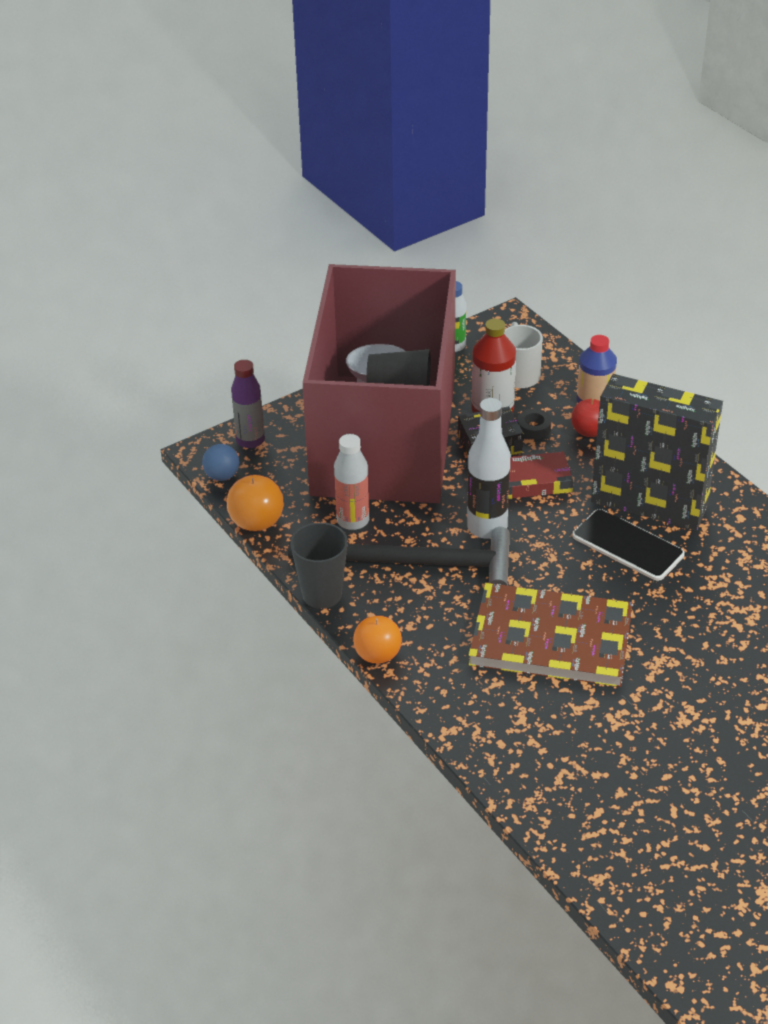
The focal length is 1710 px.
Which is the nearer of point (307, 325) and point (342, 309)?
point (342, 309)

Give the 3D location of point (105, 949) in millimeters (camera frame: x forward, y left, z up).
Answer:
(2773, 452, -710)

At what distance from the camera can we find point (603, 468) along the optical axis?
2.535 meters

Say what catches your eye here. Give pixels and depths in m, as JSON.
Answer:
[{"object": "book", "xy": [551, 634], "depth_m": 2.363}, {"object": "box", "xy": [655, 451], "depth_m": 2.473}]

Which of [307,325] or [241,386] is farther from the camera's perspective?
[307,325]

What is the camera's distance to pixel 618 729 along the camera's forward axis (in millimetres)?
2262

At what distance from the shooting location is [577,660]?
91.58 inches

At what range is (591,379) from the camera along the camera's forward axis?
270.7 centimetres

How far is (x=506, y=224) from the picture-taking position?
14.118ft

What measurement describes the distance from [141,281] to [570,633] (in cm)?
210.6

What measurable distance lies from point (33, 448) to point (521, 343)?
133.0 cm

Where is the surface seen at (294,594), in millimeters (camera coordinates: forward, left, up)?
(2457, 129, -119)

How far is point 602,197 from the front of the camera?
438.7 centimetres

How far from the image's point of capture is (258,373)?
3876mm

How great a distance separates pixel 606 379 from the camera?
2.707m

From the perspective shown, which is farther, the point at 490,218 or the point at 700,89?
the point at 700,89

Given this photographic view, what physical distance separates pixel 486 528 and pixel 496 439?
159 millimetres

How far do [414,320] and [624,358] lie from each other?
1267 millimetres
